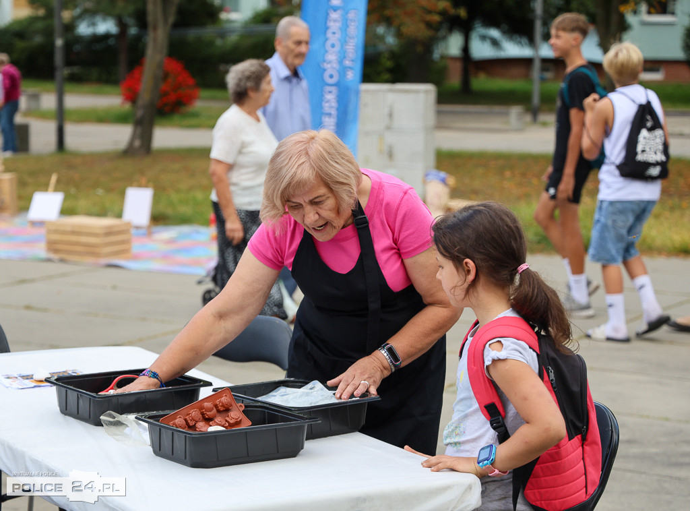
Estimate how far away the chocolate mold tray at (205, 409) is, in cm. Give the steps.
Opposite edges: (159, 422), (229, 389)
True span ≈ 19.2 cm
Span in the image = √((229 - 159)² + (422 - 389)²) = 77 px
Focal length ≈ 850 px
Distance from the camera = focal length · true span / span in the image = 850 · 19.2 / 77 = 211.9 cm
